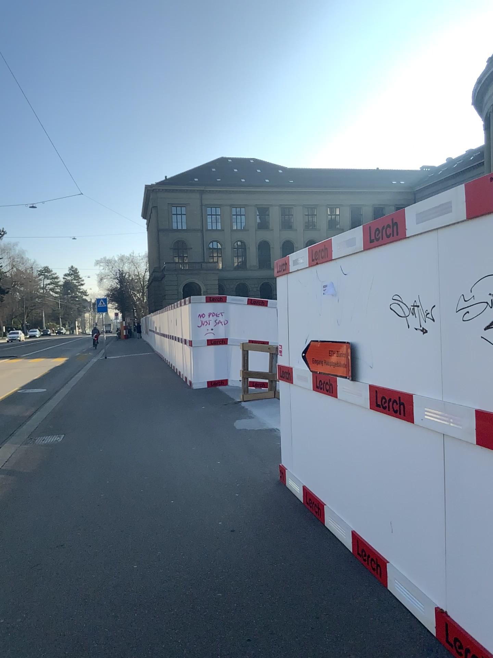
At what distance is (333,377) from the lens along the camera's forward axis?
381 cm

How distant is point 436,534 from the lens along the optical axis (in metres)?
2.58

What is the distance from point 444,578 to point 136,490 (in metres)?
3.00

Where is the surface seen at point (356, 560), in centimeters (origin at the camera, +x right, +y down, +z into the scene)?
(68, 146, 334)

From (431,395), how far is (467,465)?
387 millimetres

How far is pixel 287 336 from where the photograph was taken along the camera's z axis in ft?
15.8

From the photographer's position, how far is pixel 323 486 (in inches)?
165

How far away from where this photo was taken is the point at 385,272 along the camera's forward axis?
305cm

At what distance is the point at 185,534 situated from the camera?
3916 millimetres

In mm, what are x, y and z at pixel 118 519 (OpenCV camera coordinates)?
(-990, 1534, 4246)

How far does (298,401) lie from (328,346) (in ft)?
3.30

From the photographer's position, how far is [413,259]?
108 inches

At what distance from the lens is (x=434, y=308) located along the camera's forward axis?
258 centimetres

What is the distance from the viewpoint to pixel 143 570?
11.1ft

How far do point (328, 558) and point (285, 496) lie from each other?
123 cm

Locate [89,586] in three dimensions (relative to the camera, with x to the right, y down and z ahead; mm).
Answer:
(-922, 1565, 3236)

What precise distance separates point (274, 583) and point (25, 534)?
1995 mm

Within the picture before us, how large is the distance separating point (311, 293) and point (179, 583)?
237cm
